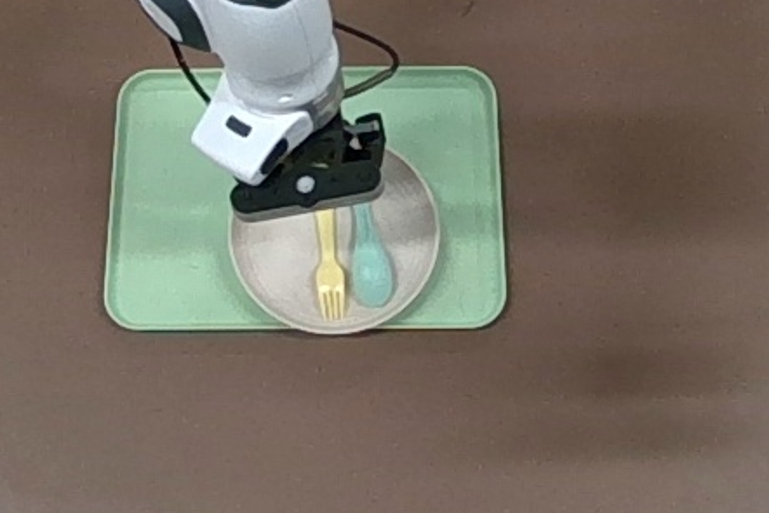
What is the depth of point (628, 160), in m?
1.140
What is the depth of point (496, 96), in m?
1.159
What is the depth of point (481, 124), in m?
1.152
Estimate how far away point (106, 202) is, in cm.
113.6
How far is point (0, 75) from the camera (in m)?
1.188
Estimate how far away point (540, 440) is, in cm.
103.9
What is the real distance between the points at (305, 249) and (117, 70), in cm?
28.0
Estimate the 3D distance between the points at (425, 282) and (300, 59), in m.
0.359
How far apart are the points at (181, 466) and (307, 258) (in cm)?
22.3
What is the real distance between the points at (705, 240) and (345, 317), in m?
0.357
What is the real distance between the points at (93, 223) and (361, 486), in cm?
36.2
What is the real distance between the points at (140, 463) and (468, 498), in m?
0.300
